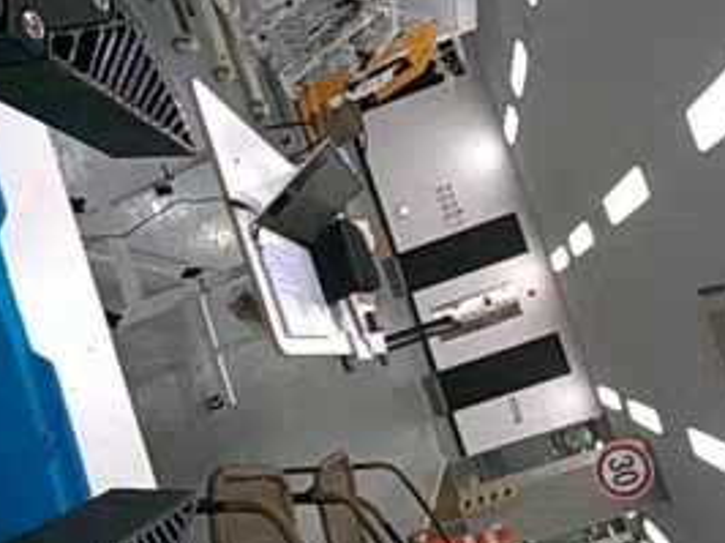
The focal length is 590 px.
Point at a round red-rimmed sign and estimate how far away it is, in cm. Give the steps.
Position in the image: (625, 467)
Edges: (595, 470), (652, 470)
Span in pixels = 652 - 595 = 57 px
Physical span: about 46.3 cm
Distance = focal length * physical span / span in pixels = 590 * 46.3 / 57 = 479.2 cm
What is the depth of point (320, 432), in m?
3.80
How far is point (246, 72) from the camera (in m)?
4.35
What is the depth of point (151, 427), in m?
1.92
